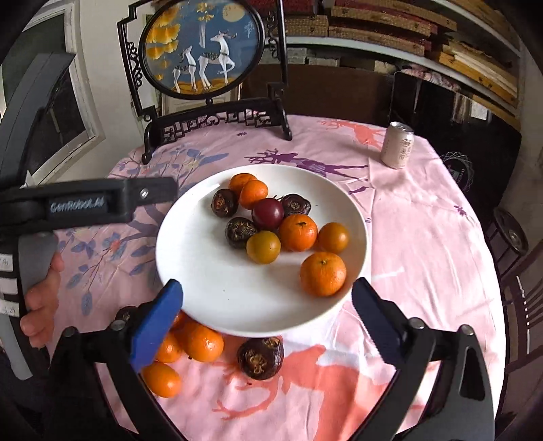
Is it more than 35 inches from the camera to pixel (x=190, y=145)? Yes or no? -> No
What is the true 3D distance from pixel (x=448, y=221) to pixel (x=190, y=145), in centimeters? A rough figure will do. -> Approximately 58 centimeters
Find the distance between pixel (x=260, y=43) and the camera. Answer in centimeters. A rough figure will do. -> Approximately 35 centimeters
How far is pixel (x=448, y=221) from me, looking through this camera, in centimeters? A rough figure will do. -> Approximately 25 centimeters
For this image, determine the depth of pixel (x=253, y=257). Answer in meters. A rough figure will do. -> Approximately 0.22 meters
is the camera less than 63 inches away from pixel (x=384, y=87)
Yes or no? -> Yes
